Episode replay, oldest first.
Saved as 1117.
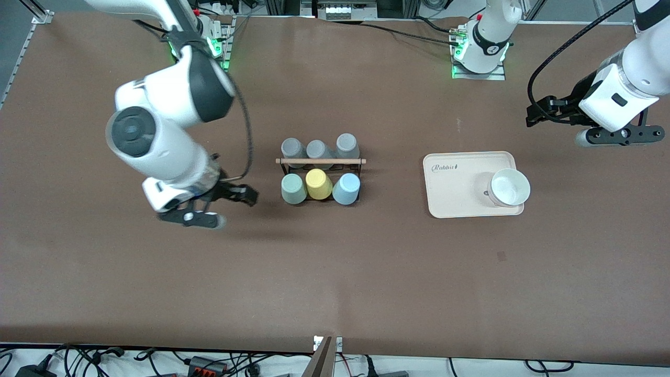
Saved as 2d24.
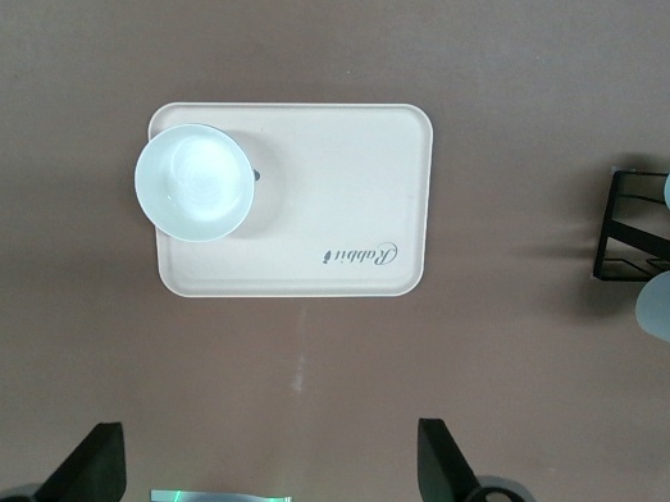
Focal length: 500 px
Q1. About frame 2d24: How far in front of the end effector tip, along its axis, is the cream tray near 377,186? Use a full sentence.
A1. Depth-wise, along the approach, the cream tray near 377,186 lies in front of the fingers by 0.406 m.

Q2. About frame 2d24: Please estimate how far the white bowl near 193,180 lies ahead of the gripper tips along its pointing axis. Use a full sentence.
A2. Depth-wise, along the approach, the white bowl near 193,180 lies in front of the fingers by 0.382 m.

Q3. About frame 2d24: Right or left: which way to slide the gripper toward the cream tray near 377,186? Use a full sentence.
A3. To grasp the cream tray near 377,186, the jaws have to slide right.

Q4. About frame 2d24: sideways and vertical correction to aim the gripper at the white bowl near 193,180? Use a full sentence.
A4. The gripper is lined up with the white bowl near 193,180 once it moves 0.110 m to the left and 0.095 m up.

